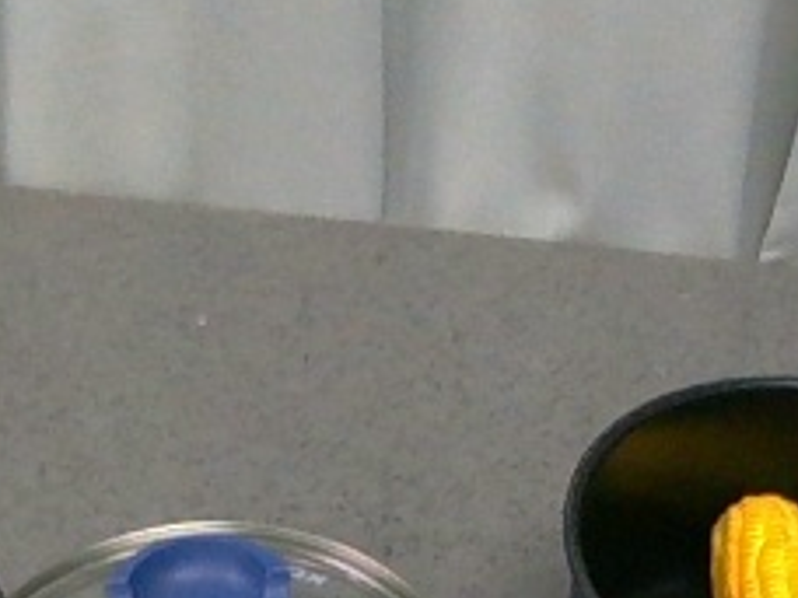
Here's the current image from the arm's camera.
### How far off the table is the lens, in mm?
351 millimetres

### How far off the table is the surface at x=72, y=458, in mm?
0 millimetres

